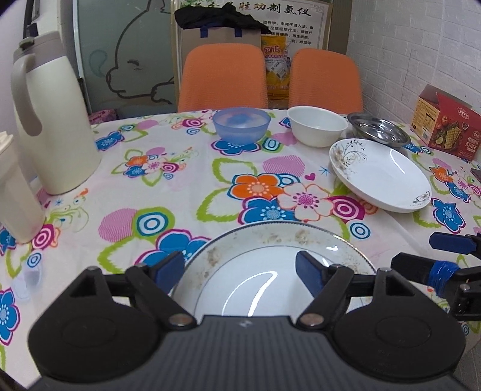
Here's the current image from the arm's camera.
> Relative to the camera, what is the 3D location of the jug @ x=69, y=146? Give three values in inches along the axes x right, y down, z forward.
(-10.8, -3.3, 10.0)
